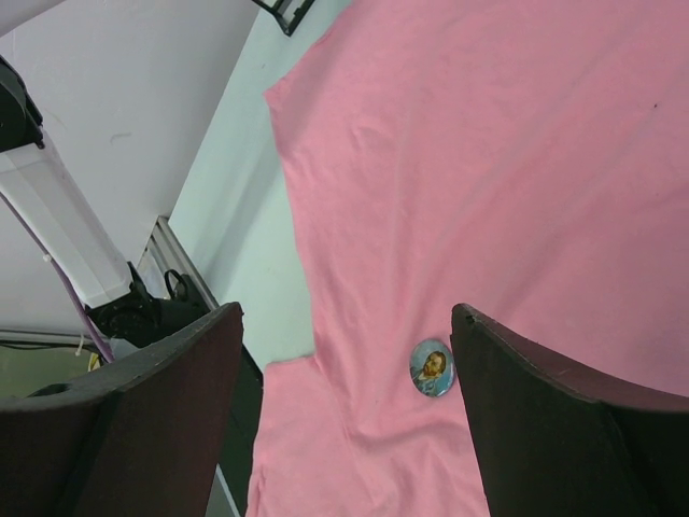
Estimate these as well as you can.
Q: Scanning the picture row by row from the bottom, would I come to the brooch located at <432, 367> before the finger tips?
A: Yes.
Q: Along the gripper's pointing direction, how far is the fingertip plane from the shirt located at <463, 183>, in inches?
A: 7.2 inches along the approach axis.
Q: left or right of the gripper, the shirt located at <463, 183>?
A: I'd say right.
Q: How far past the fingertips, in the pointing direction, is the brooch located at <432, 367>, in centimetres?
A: Something like 5.9 centimetres.
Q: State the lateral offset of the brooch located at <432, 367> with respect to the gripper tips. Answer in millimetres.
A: 65 millimetres to the right.
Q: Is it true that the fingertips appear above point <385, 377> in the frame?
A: Yes.
